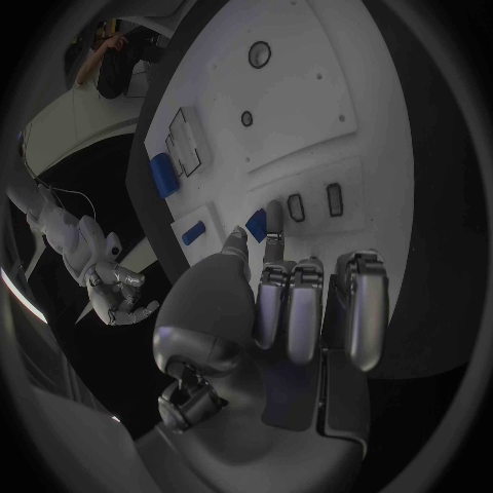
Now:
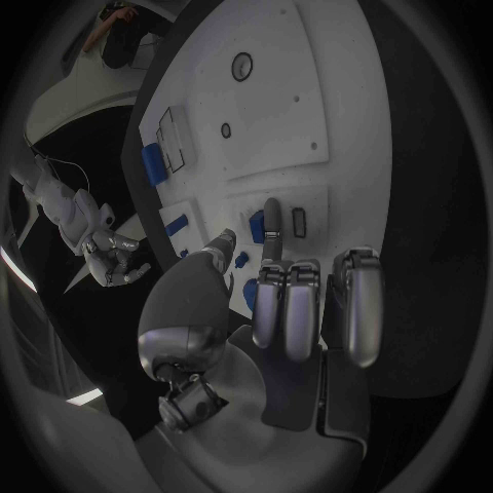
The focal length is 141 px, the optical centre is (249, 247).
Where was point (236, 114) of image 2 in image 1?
[257, 100]
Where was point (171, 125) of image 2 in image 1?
[183, 127]
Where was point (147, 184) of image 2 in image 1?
[156, 199]
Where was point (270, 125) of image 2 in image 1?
[295, 105]
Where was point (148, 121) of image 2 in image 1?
[155, 132]
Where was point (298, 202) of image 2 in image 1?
[332, 178]
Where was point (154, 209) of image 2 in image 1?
[165, 225]
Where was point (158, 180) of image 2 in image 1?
[169, 190]
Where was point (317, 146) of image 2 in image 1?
[345, 118]
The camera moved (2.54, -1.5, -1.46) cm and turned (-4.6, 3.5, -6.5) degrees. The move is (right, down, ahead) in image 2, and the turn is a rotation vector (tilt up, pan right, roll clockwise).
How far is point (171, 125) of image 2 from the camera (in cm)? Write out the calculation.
Same point in image 1: (183, 127)
Lens distortion: too large to triangulate
Depth ≈ 14.3 cm
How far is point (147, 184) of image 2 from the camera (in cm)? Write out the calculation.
Same point in image 1: (156, 199)
Lens distortion: too large to triangulate
Depth ≈ 32.1 cm
